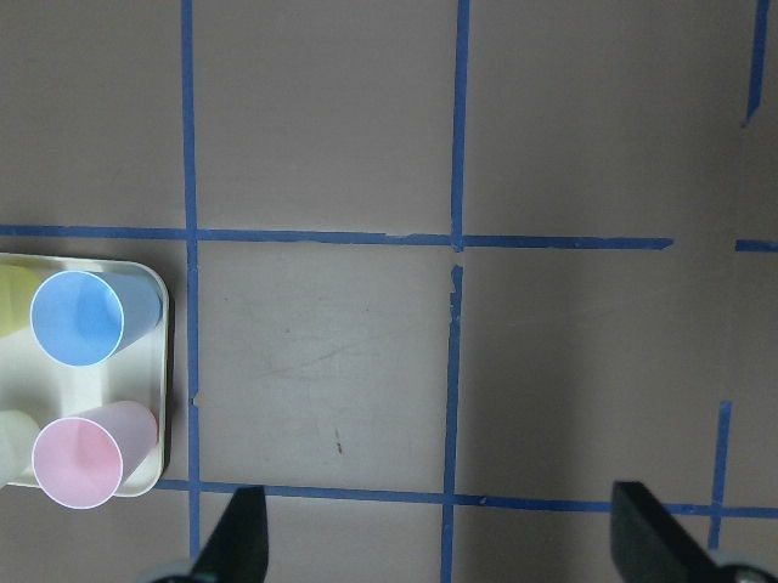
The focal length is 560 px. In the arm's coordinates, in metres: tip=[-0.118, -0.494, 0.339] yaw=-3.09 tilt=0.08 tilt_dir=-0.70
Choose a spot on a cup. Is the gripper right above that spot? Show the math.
Cup: pixel (88, 315)
Spot straight below the gripper: (431, 333)
Gap right in the image ≈ -0.301 m
Gap up in the image ≈ 0.024 m
Image right, in the arm's axes = (cos(yaw), sin(yaw)) = (cos(-3.09), sin(-3.09)) = (-0.999, -0.052)
Image up, in the arm's axes = (-sin(yaw), cos(yaw)) = (0.052, -0.999)
Move = gap right · image right + gap up · image up = -0.301 · (-0.999, -0.052) + 0.024 · (0.052, -0.999) = (0.302, -0.008) m
Target = tip + move = (-0.118, -0.494) + (0.302, -0.008) = (0.184, -0.502) m
Distance to move = √(0.302² + (-0.008)²) = 0.302 m
Lined up (within 0.02 m)? 0.302 ≥ 0.02, so no
